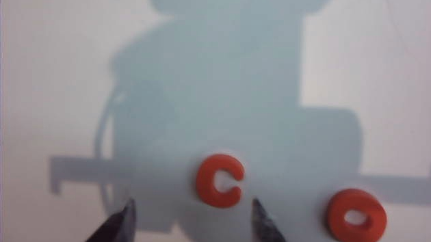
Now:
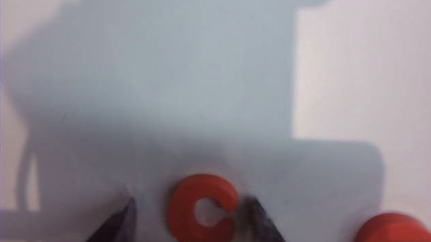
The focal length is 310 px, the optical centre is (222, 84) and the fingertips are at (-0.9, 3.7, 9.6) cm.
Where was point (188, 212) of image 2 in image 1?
[210, 180]
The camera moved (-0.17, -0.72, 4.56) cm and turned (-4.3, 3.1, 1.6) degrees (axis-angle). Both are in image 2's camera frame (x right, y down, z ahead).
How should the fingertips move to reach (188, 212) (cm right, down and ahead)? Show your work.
In image 1: (210, 180)
Lens distortion: small
Without the rotation = (210, 180) rotated by (4.3, -3.1, -1.6) degrees = (196, 156)
Disparity in y = 156 − 212 = -56 px
Pixels from centre = 156 − 84 = 72 px
Depth = (focal length × move down − pixels from centre × move ahead) / disparity = (310 × (-0.72) − 72 × 4.56) / (-56) = (-223.2 − 328.32) / (-56) = -551.52 / (-56) = 9.8 cm
Right of the camera = (x − centre x) × depth / focal length = (188 − 222) × 9.8 / 310 = -1.1 cm
Down from the camera = (y − centre y) × depth / focal length = (212 − 84) × 9.8 / 310 = 4.0 cm
From the fingertips = (right, down, depth) − fingertips = (-1.1, 4.0, 9.8) − (-0.9, 3.7, 9.6) = (-0.2, 0.3, 0.2) cm
Is that point where the fingertips would close? yes
